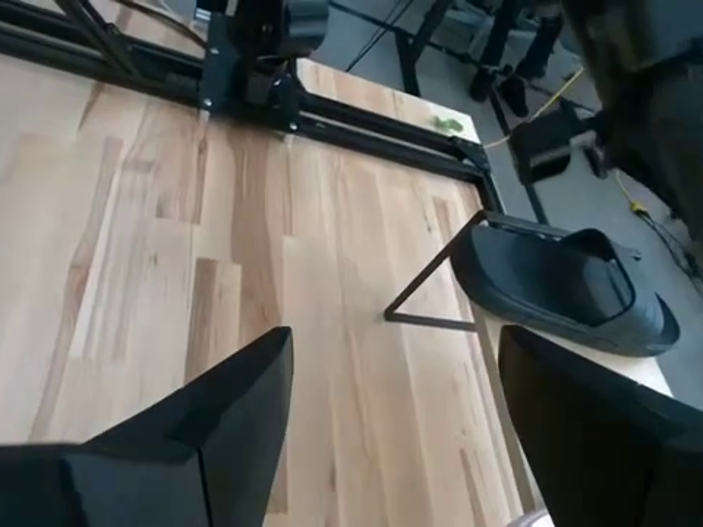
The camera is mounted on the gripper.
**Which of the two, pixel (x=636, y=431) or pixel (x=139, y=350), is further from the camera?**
pixel (x=139, y=350)

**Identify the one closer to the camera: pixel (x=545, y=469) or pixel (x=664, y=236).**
pixel (x=545, y=469)

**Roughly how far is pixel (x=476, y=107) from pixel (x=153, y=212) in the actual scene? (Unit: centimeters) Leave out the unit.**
280.4

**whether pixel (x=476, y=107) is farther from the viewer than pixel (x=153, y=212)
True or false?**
true

